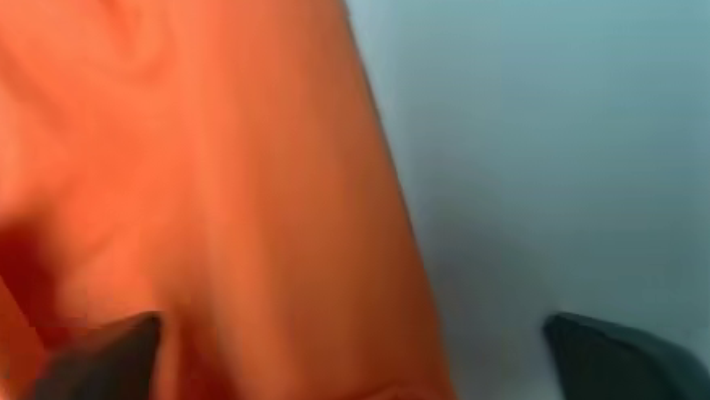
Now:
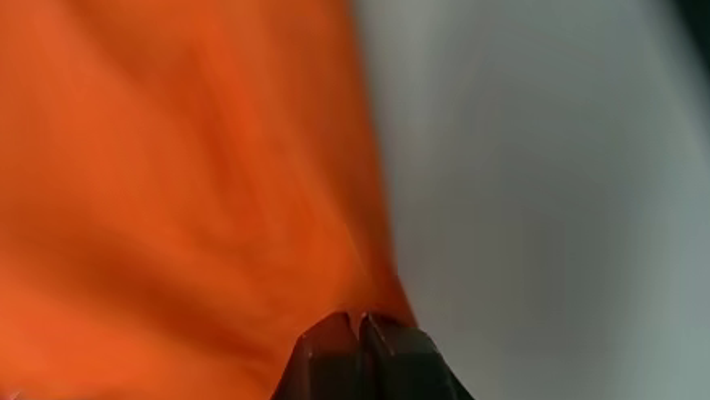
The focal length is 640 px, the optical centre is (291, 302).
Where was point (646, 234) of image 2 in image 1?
out of view
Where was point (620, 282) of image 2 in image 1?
out of view
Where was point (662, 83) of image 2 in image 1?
out of view
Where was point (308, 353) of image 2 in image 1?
on the gripper
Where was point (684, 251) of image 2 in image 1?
out of view
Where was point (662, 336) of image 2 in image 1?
out of view
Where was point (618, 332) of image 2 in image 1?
out of view
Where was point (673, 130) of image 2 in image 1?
out of view
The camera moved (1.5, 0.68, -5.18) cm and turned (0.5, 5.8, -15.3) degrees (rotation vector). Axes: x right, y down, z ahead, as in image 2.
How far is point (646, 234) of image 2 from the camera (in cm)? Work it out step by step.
Match in image 1: out of view, so can't triangulate
Depth ≈ 12.0 cm
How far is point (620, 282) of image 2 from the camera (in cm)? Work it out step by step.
Match in image 1: out of view, so can't triangulate
Depth ≈ 12.1 cm
